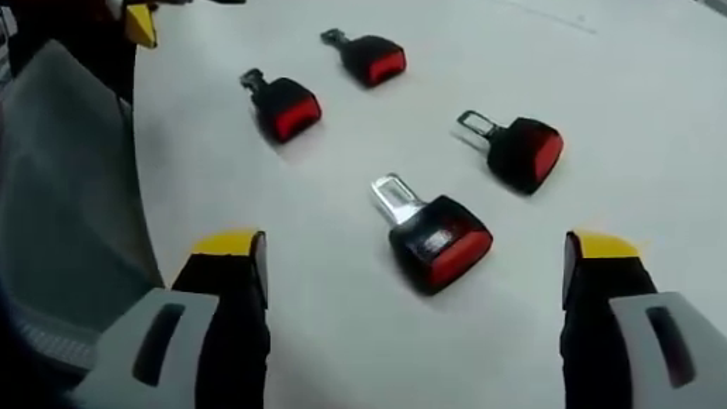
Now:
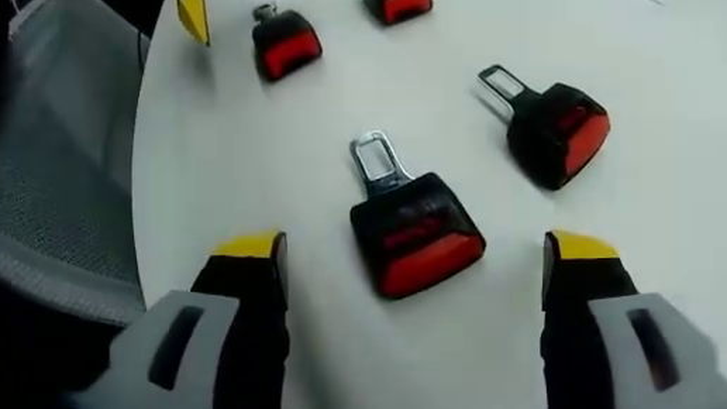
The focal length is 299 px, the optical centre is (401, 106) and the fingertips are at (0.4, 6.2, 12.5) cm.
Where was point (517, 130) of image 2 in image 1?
[494, 156]
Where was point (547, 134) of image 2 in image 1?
[518, 156]
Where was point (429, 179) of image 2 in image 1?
[442, 200]
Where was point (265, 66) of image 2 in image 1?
[274, 131]
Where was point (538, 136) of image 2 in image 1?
[512, 158]
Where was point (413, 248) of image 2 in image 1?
[442, 250]
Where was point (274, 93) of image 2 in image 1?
[286, 152]
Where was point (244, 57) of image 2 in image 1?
[246, 122]
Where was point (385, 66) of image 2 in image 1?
[378, 121]
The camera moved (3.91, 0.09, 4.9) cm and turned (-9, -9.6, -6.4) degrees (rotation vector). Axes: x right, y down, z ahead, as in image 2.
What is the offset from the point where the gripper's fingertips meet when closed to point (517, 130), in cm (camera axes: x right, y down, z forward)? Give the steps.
In image 1: (494, 156)
Lens distortion: small
Corrected for the turn = (494, 156) rotated by (9, 9.6, 6.4) degrees = (546, 124)
Disparity in x = 546 - 517 = 29 px
Pixels from centre = 546 - 401 = 145 px
Depth = (focal length · move right - pixels from centre · move ahead) / disparity = (299 · 3.91 - 145 · 4.9) / 29 = (1169.09 - 710.5) / 29 = 458.59 / 29 = 15.8 cm
Right of the camera ≈ 6.5 cm
Down from the camera ≈ 1.3 cm
From the fingertips = (right, down, depth) - fingertips = (6.5, 1.3, 15.8) - (0.4, 6.2, 12.5) = (6.1, -4.9, 3.3) cm
If I closed now, would that point be between the fingertips? no
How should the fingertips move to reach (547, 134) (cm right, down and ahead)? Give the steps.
In image 1: (518, 156)
Lens distortion: too large to triangulate
Depth by eye ≈ 14.2 cm
Right of the camera ≈ 7.6 cm
Down from the camera ≈ 1.4 cm
From the fingertips = (right, down, depth) - fingertips = (7.6, 1.4, 14.2) - (0.4, 6.2, 12.5) = (7.2, -4.8, 1.7) cm
If I closed now, would that point be between the fingertips? no
